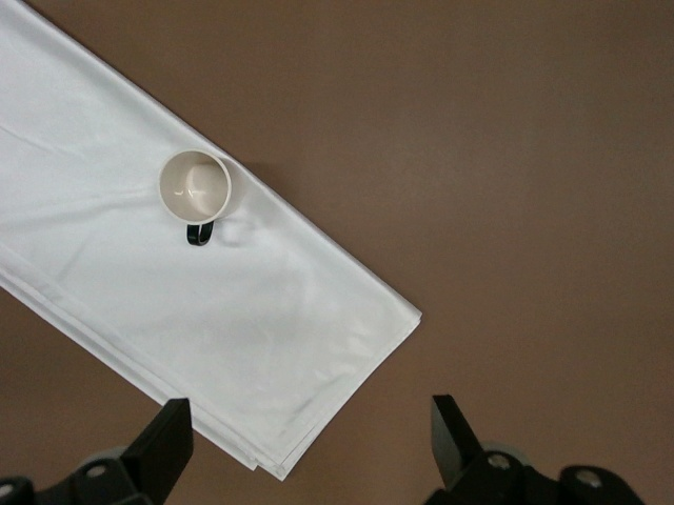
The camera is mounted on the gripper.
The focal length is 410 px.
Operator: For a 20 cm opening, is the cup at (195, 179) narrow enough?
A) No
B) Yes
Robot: B) Yes
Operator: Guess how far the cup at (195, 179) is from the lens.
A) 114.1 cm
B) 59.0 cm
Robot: B) 59.0 cm
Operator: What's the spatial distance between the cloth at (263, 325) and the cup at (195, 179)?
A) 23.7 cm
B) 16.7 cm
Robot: A) 23.7 cm
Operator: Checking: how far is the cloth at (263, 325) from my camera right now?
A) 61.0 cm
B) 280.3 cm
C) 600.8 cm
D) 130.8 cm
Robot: A) 61.0 cm
